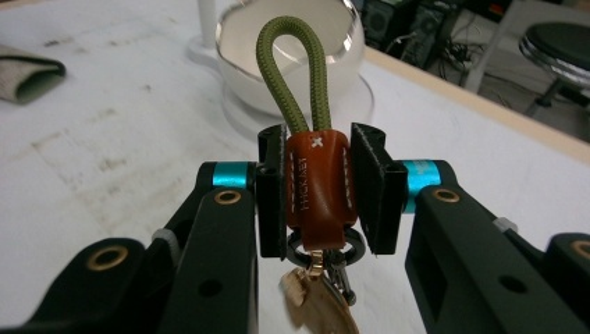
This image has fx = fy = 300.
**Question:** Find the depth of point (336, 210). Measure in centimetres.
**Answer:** 9cm

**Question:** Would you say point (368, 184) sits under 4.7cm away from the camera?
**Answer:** no

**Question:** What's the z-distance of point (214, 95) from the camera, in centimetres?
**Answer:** 34cm

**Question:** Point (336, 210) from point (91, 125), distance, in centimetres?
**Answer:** 29cm

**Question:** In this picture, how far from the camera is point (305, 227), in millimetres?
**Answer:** 95mm

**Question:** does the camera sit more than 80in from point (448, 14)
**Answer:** no

